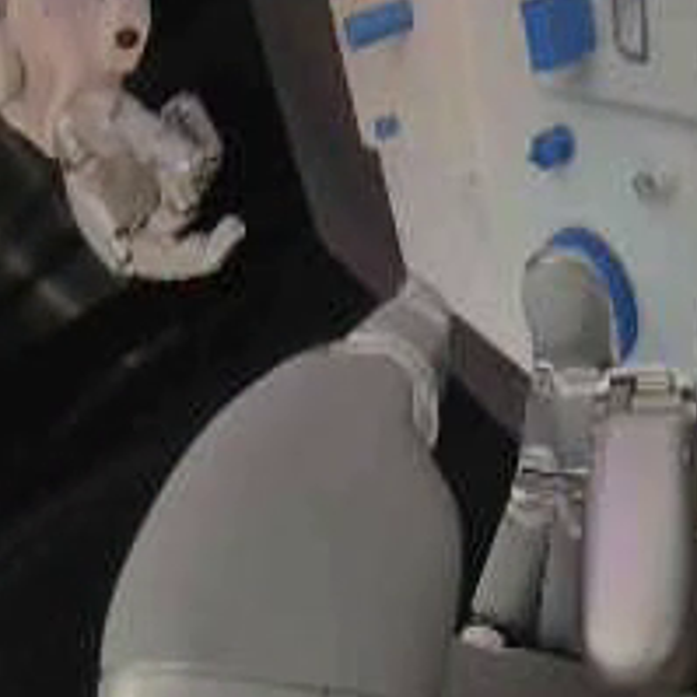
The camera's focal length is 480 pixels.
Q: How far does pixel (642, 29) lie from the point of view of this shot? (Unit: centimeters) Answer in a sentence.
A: Pixel (642, 29) has a depth from the camera of 12.3 cm.
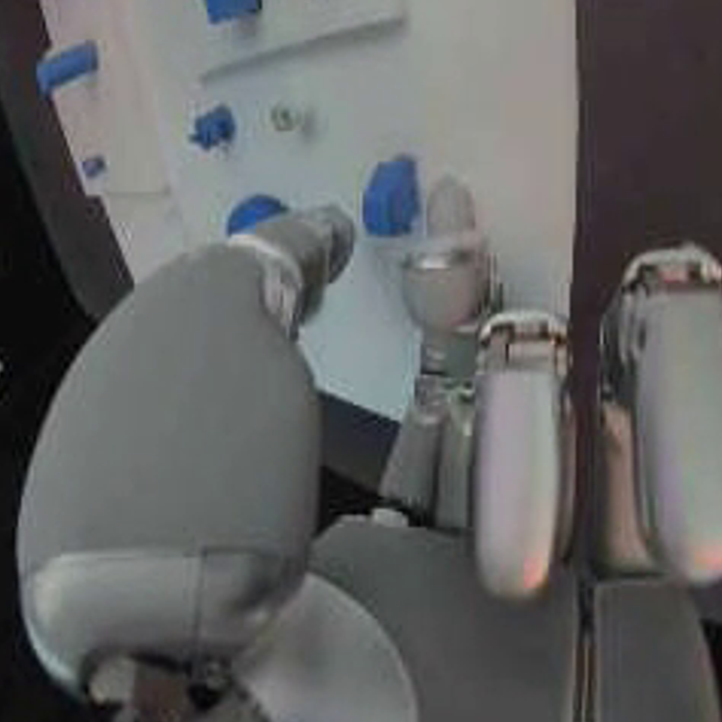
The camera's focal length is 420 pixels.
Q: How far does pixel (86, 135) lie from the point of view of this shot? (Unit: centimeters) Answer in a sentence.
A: Pixel (86, 135) has a depth from the camera of 25.9 cm.
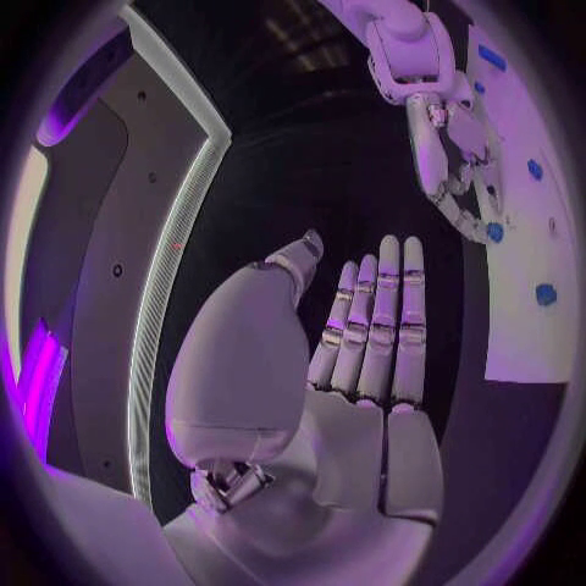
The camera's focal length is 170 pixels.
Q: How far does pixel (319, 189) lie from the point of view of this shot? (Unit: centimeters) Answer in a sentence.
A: Pixel (319, 189) has a depth from the camera of 80.4 cm.
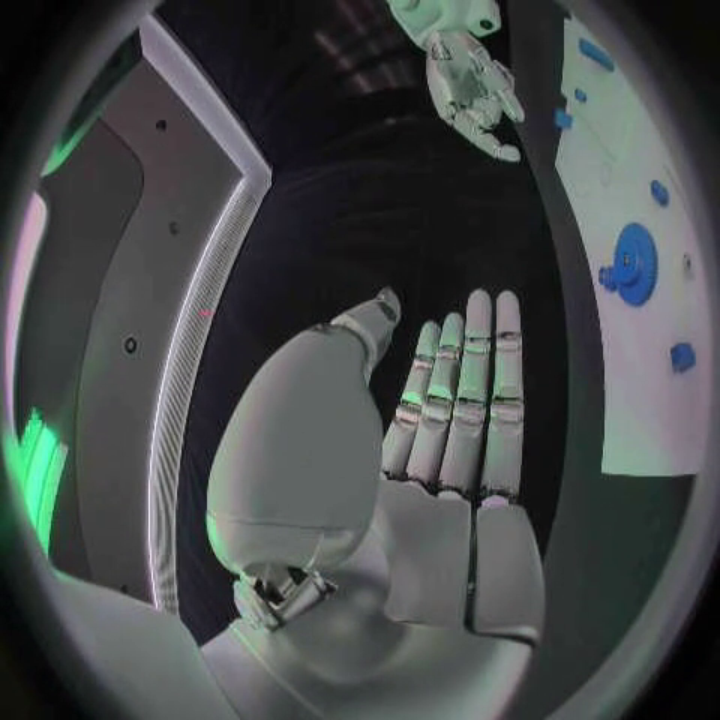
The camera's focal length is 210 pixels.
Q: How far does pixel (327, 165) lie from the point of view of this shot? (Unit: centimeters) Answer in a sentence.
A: Pixel (327, 165) has a depth from the camera of 112.2 cm.
